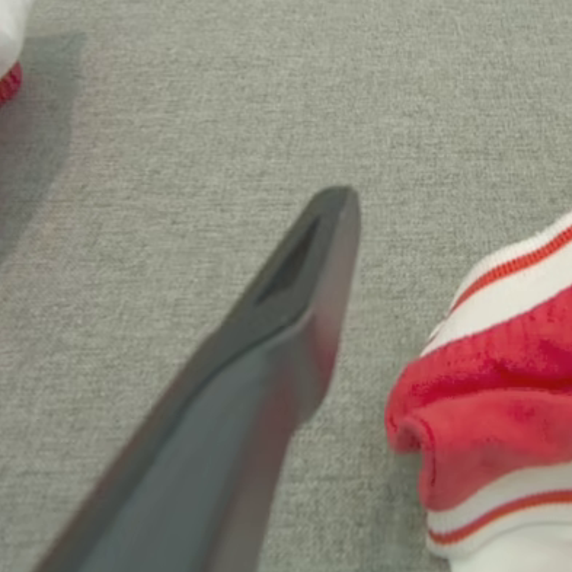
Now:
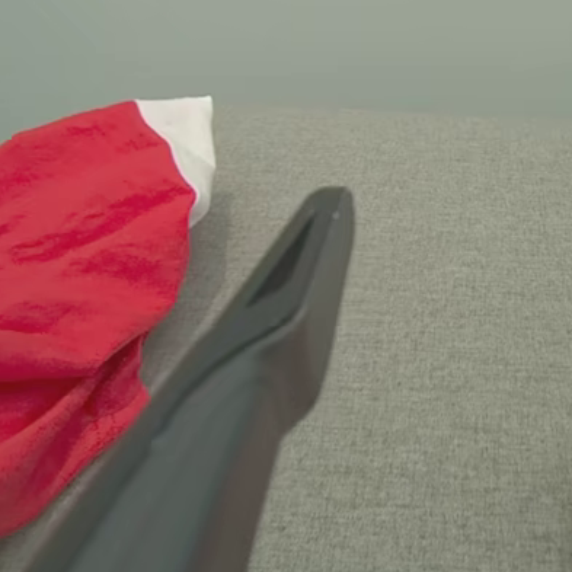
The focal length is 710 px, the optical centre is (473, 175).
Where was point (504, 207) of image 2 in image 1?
[455, 35]
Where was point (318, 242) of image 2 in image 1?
on the gripper
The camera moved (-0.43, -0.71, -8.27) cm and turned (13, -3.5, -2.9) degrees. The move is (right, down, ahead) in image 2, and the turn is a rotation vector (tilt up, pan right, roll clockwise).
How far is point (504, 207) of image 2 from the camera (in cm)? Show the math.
In image 1: (455, 35)
Lens distortion: small
With the camera's turn undone = (455, 35) rotated by (-13, 3.5, 2.9) degrees = (501, 198)
Disparity in y = 198 − 207 = -9 px, too small to triangulate
Depth by eye ≈ 35.2 cm
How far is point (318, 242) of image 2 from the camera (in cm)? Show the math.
In image 1: it moves with the camera, so can't triangulate
Depth by eye ≈ 9.4 cm
